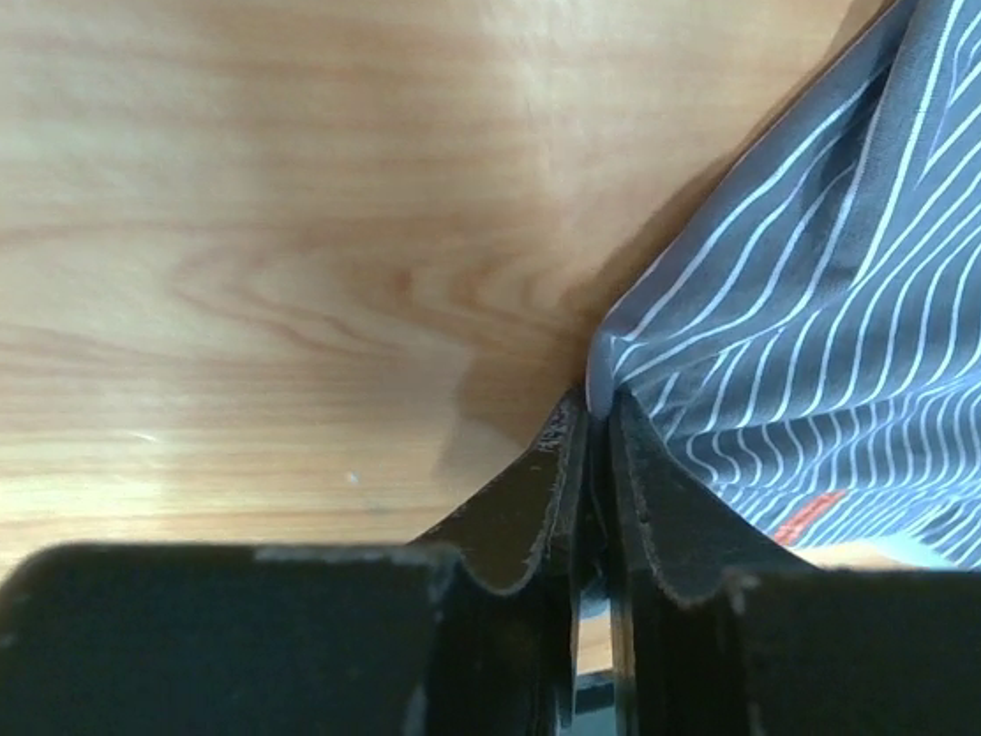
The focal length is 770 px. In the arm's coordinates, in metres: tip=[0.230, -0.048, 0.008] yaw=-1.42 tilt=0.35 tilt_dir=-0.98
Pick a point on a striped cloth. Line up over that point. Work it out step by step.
Striped cloth: at (978, 316)
Where the gripper would land: (597, 409)
Error right in the image ~ 0.095 m
Error up in the image ~ -0.003 m
Image right, in the arm's axes = (cos(yaw), sin(yaw)) = (cos(-1.42), sin(-1.42)) = (0.150, -0.989)
Image up, in the arm's axes = (-sin(yaw), cos(yaw)) = (0.989, 0.150)
Move = error right * image right + error up * image up = 0.095 * (0.150, -0.989) + (-0.003) * (0.989, 0.150) = (0.011, -0.094) m
Target = tip + move = (0.230, -0.048) + (0.011, -0.094) = (0.241, -0.142) m
Length of the move = sqrt(0.011**2 + (-0.094)**2) = 0.095 m
Lined up before the move (within 0.02 m)? 0.095 >= 0.02, so no
